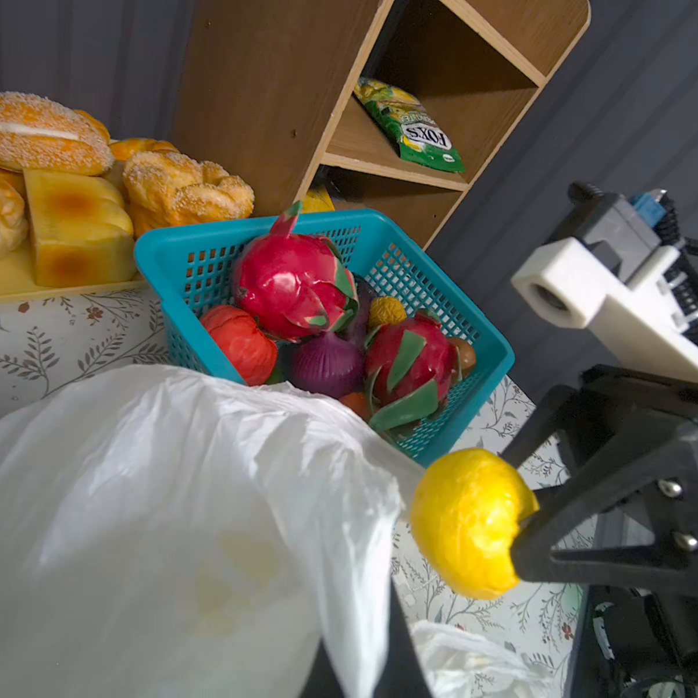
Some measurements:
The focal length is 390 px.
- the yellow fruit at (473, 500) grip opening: 43 millimeters.
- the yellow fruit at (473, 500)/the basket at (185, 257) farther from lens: The basket.
